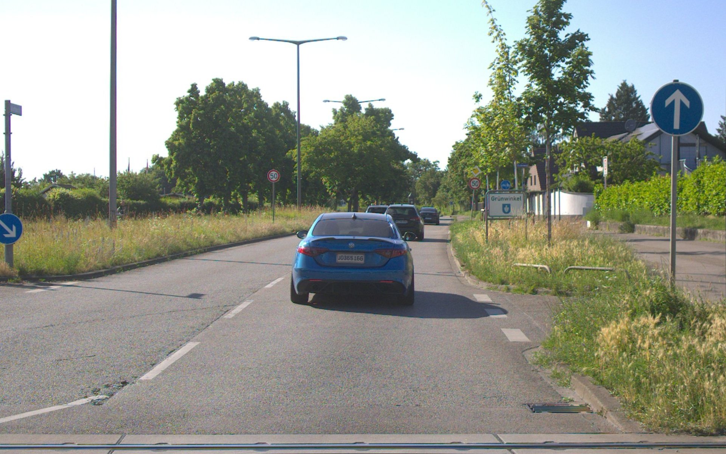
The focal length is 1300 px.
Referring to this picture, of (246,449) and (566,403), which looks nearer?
(246,449)

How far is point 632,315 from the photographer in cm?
1338

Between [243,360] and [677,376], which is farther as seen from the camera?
[243,360]

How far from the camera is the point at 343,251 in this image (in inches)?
730

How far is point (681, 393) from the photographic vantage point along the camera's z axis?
9.71 metres

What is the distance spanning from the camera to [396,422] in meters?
9.62

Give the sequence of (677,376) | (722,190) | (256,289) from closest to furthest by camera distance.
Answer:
1. (677,376)
2. (256,289)
3. (722,190)

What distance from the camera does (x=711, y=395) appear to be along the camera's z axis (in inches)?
376

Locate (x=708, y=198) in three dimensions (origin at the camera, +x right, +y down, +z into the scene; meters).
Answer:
(12.05, -0.98, 45.33)

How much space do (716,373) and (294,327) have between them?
735cm

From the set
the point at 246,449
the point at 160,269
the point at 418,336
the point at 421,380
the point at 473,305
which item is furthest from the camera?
the point at 160,269

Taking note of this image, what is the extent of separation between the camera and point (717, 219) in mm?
40991

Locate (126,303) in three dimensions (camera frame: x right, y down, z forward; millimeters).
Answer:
(-3614, 1156, 19859)

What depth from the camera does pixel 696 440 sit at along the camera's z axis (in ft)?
29.4

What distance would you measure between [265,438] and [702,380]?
328 cm

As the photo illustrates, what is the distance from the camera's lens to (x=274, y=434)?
29.5 feet

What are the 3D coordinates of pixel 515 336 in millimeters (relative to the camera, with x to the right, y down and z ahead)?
(1888, 1351, 16067)

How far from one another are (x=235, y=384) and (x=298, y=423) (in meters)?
1.82

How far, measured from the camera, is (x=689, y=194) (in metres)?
47.7

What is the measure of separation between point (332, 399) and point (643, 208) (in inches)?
1673

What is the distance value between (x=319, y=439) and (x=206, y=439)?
0.78 meters

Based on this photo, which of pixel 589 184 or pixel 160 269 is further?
pixel 589 184

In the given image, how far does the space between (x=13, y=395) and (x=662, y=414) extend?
17.1 ft
